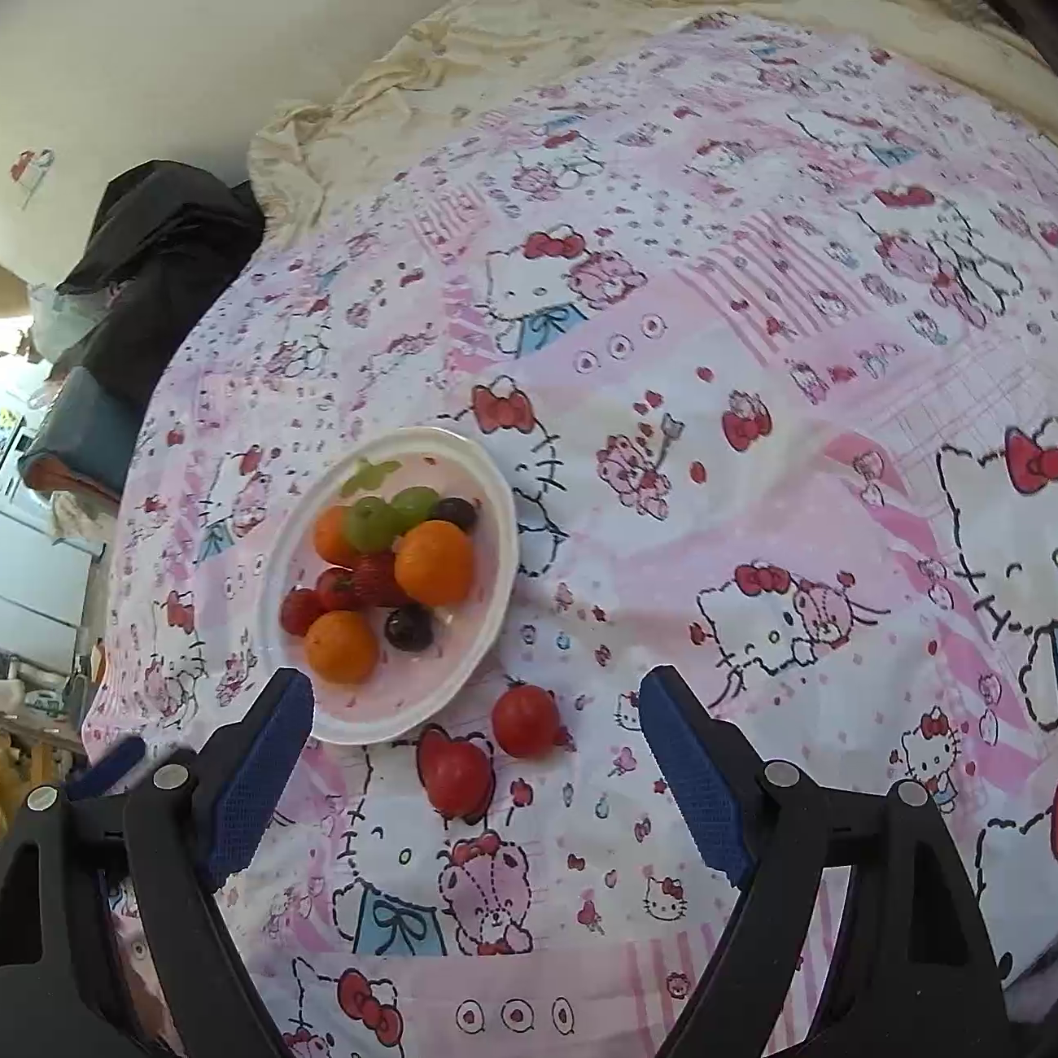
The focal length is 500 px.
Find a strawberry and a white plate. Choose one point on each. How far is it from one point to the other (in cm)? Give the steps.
Strawberry: pixel (375, 570), depth: about 28.0 cm
White plate: pixel (407, 688), depth: about 26.6 cm
Difference across the image: about 6.7 cm
Depth difference = 28.0 - 26.6 = 1.4 cm
Straight-line distance = sqrt(difference across the image^2 + depth difference^2) = sqrt(6.7^2 + 1.4^2) = 6.8 cm
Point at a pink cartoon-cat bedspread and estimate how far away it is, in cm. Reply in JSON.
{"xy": [791, 339], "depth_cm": 19.8}
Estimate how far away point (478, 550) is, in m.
0.28
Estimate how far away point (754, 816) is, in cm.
6.3
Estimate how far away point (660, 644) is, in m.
0.19
